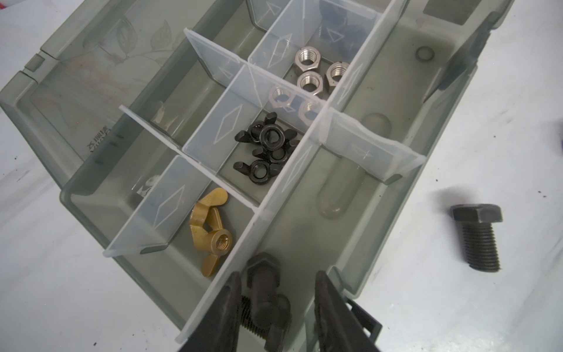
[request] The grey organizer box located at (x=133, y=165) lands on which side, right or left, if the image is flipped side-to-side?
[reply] right
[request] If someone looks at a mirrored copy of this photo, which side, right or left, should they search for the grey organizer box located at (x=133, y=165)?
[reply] right
